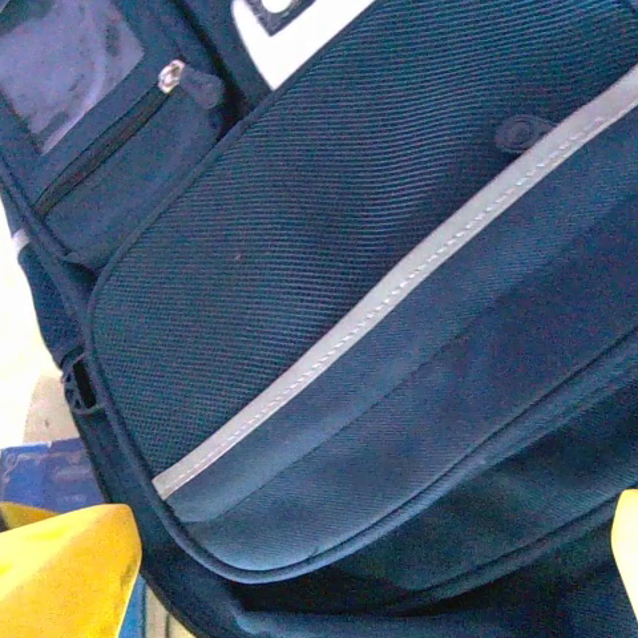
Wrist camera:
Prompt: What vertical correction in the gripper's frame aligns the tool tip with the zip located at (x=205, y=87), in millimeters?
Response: You'd move 70 millimeters up.

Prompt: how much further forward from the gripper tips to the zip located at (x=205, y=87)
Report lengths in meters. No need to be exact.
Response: Estimated 0.19 meters.

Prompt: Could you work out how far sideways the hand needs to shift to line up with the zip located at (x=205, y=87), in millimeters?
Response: Something like 74 millimeters left.

